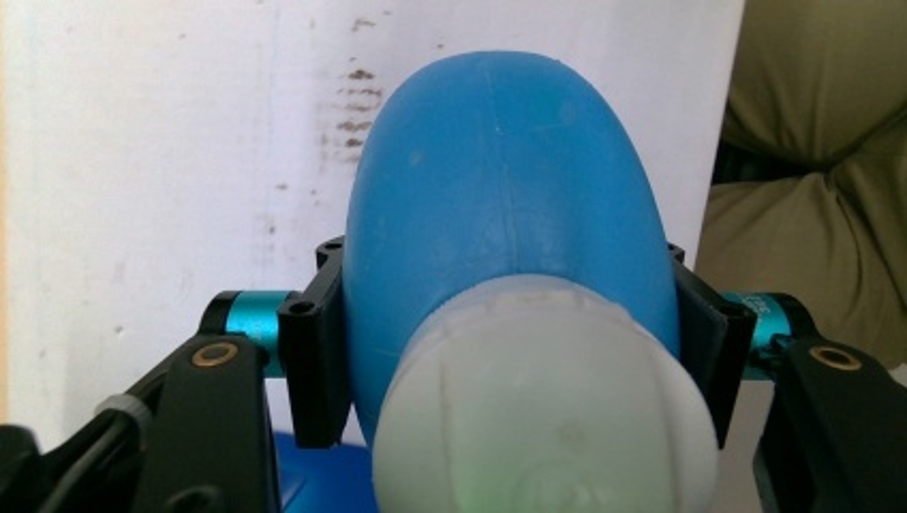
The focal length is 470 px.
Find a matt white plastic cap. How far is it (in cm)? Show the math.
Pixel: (546, 413)
Edges: (388, 394), (698, 394)
Size in pixels = 698 - 388 = 310 px
Real size ≈ 4.1 cm
Depth = focal length · real size / size in pixels = 470 · 4.1 / 310 = 6.2 cm
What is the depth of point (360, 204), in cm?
9.3
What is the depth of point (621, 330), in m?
0.064
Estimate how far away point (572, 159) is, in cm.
8.7
